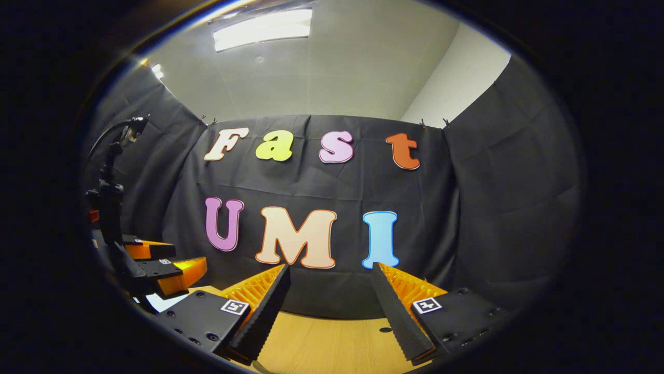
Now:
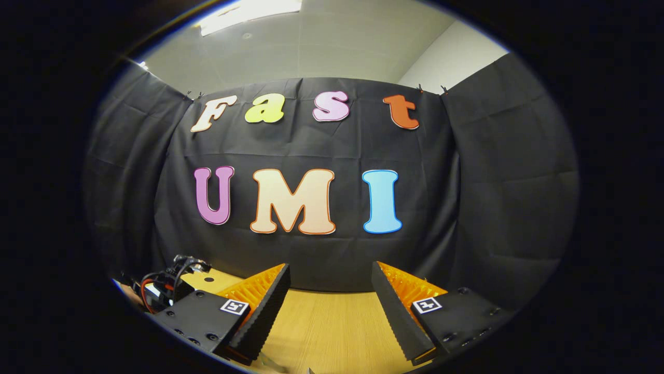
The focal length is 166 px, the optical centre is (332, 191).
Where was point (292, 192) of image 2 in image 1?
[297, 230]
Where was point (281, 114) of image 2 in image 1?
[289, 153]
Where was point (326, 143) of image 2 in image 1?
[330, 185]
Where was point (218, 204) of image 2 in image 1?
[227, 233]
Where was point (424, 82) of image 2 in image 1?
[426, 117]
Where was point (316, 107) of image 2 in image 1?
[322, 147]
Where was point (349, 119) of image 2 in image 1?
[353, 160]
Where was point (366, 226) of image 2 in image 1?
[364, 263]
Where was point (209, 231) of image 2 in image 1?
[216, 257]
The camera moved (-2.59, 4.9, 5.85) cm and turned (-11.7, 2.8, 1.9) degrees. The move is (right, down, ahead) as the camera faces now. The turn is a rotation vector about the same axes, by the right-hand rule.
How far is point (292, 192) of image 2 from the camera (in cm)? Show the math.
Same point in image 1: (297, 230)
Lens distortion: too large to triangulate
Estimated depth ≈ 70.4 cm
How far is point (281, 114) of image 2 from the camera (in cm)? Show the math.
Same point in image 1: (289, 153)
Lens distortion: too large to triangulate
Estimated depth ≈ 77.8 cm
